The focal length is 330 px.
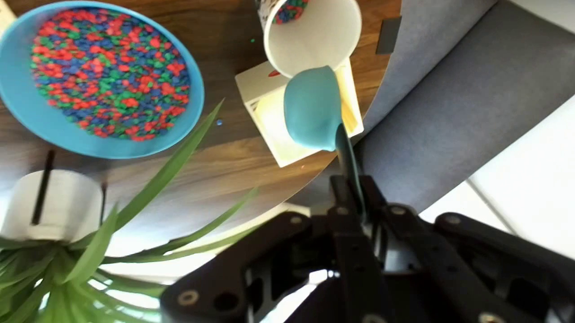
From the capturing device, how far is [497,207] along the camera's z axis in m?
1.467

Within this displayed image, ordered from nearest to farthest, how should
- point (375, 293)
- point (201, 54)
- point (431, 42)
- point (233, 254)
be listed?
point (375, 293) < point (233, 254) < point (201, 54) < point (431, 42)

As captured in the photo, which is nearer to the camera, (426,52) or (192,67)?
(192,67)

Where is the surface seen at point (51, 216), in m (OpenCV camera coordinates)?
(-0.269, 0.061, 0.373)

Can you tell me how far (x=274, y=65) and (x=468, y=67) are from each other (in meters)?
1.204

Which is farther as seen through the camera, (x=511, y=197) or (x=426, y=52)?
(x=511, y=197)

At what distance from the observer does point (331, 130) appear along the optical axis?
16.8 centimetres

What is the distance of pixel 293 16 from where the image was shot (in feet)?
1.223

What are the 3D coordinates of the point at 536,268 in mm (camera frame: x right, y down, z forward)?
(71, 31, 96)

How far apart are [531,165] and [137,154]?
1.525m

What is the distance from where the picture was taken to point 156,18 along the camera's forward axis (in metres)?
0.346

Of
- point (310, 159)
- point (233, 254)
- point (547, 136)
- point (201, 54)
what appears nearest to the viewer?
point (233, 254)

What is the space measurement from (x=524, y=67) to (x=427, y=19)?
1.220 ft

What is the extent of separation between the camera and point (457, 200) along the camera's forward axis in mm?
1558

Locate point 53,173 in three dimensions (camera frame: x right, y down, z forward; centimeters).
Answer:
(-29.6, 1.3, 41.3)

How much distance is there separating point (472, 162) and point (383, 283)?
1446 mm

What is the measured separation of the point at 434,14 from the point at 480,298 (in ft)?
4.262

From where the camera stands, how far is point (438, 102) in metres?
1.307

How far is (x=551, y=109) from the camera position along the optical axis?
1.214 meters

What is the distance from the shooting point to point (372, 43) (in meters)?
0.444

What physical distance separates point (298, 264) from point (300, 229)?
16 mm

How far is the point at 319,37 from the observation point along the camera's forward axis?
34.1 centimetres

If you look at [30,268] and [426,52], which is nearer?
[30,268]
